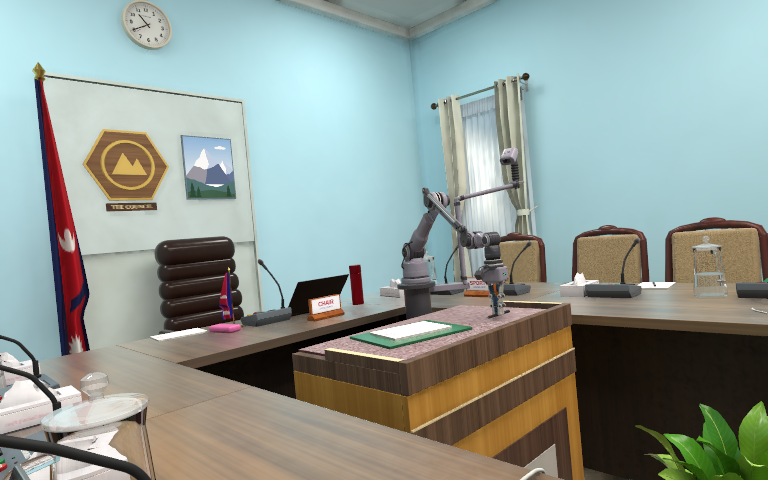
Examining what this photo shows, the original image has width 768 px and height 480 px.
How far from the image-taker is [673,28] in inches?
135.78

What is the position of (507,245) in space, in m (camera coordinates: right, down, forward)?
(0.915, 0.041, 3.665)

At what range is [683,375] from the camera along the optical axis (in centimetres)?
186.3

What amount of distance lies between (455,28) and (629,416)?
387.8cm

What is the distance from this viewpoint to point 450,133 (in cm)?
465.6

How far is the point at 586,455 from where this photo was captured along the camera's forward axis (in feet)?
7.070

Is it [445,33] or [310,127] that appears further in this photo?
[445,33]

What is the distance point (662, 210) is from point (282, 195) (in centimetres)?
286.0

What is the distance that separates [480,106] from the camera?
177.71 inches

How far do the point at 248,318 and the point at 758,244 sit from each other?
2578mm

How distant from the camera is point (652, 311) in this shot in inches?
70.57

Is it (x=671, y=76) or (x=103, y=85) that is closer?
(x=103, y=85)

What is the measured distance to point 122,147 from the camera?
10.179 ft

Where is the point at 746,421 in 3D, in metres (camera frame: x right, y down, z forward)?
(0.784, 0.393, 1.070)

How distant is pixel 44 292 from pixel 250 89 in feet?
6.523

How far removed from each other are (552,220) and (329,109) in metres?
2.152

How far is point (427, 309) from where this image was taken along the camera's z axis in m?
2.149

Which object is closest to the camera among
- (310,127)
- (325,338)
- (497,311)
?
(497,311)

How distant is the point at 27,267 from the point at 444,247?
3449 millimetres

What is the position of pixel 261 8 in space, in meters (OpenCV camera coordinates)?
(-0.973, -1.839, 3.929)

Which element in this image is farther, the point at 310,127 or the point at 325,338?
the point at 310,127

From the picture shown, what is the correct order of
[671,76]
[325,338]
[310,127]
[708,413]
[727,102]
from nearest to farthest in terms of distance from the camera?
[708,413] < [325,338] < [727,102] < [671,76] < [310,127]

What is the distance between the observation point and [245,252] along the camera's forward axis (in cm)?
369.2
